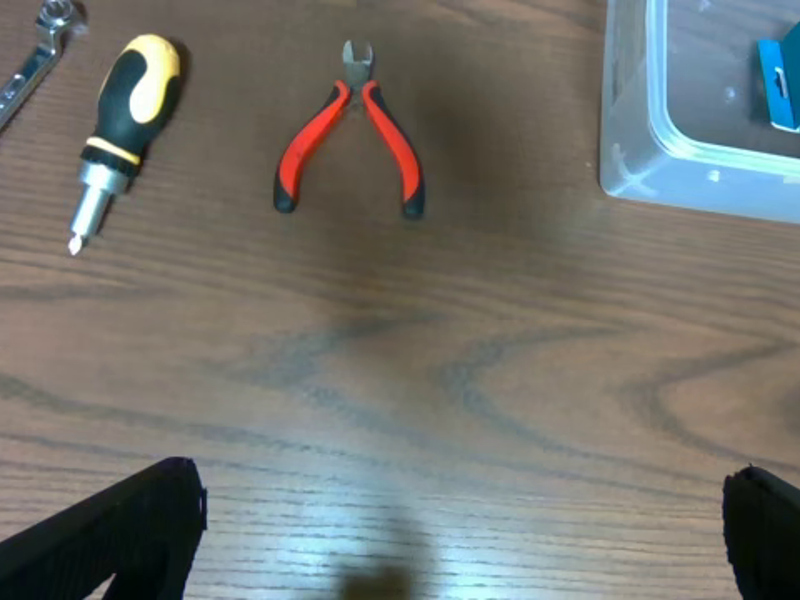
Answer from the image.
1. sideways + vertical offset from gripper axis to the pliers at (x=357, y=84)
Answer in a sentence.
In the wrist camera view, aligning the jaws with the pliers at (x=357, y=84) takes a move of 0.064 m to the left and 0.047 m up.
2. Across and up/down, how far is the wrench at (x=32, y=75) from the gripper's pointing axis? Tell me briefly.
You'd move 0.232 m to the left and 0.054 m up.
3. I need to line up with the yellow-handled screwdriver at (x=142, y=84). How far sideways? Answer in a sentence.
The left/right displacement of the yellow-handled screwdriver at (x=142, y=84) relative to the tool tip is 0.164 m to the left.
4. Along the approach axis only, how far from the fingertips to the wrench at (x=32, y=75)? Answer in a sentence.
The fingertips would draw even with the wrench at (x=32, y=75) after a forward move of 0.238 m.
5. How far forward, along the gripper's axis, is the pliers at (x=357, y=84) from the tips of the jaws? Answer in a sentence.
Counting only the direction the gripper points, the pliers at (x=357, y=84) are ahead of the jaw tips by 0.266 m.
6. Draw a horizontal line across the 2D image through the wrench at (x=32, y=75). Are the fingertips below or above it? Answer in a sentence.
In the 2D image, the fingertips are below the wrench at (x=32, y=75).
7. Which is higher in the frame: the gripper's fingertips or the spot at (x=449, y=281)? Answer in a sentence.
The spot at (x=449, y=281) is higher in the frame.
